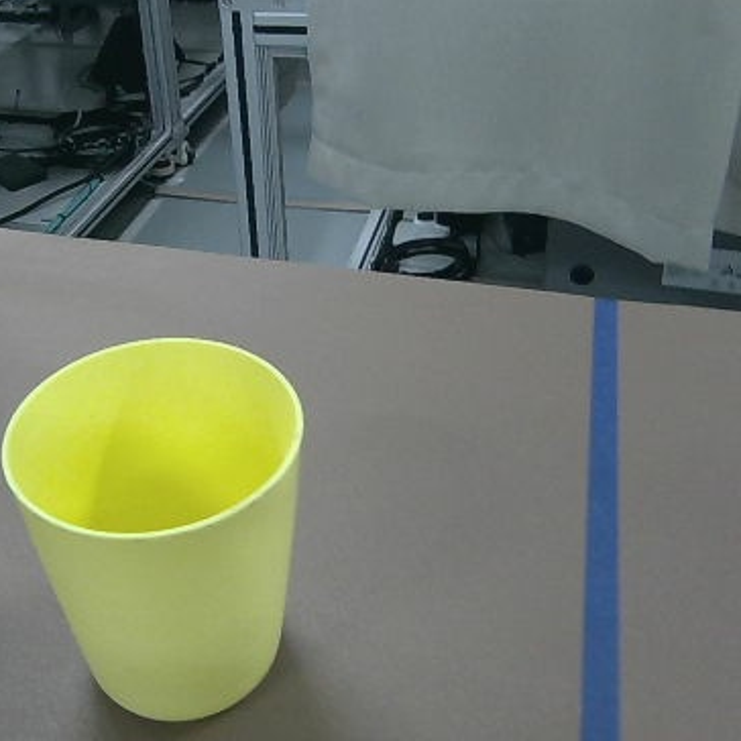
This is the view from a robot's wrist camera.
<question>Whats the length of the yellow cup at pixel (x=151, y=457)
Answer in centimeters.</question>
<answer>close to 10.3 cm</answer>
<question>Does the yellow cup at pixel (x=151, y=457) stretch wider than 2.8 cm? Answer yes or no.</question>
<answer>Yes.</answer>
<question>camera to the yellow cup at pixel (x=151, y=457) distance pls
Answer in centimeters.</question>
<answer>I'd say 28.7 cm.</answer>
